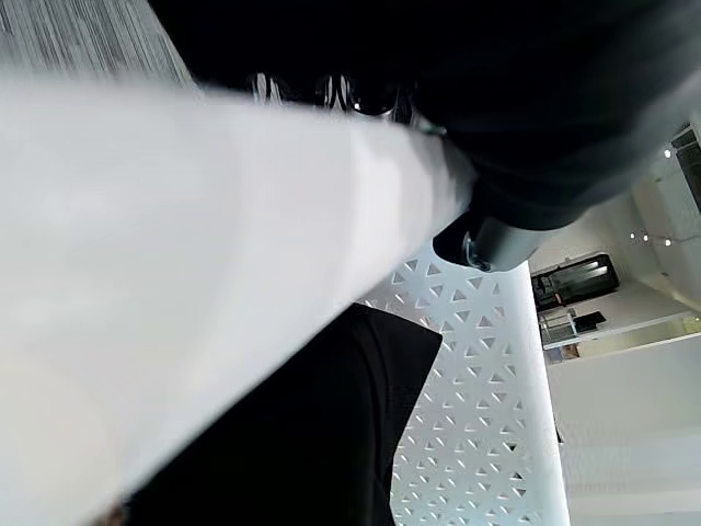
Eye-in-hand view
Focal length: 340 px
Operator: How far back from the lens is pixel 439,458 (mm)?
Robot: Roughly 209 mm.
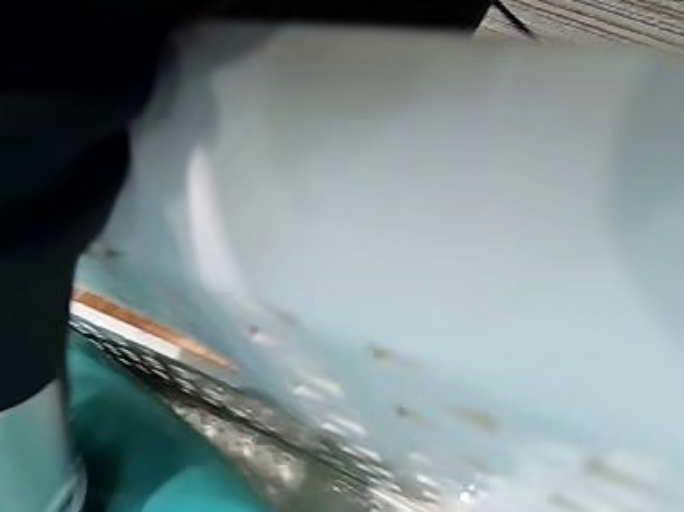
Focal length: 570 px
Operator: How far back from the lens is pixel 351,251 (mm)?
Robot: Roughly 60 mm.
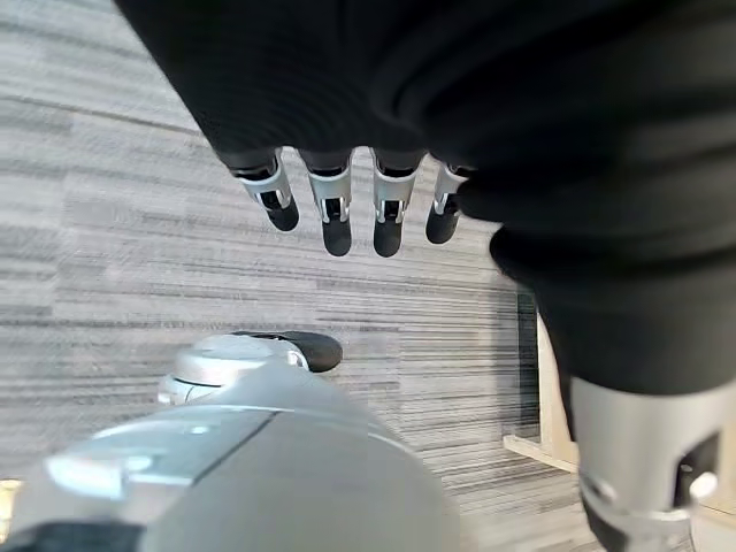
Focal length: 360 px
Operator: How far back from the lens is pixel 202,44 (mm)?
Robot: Roughly 60 mm.
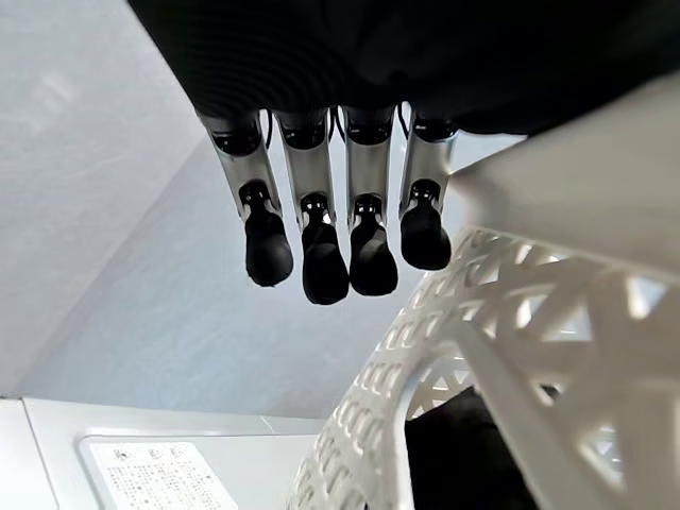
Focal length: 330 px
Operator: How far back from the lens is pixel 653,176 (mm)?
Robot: Roughly 63 mm.
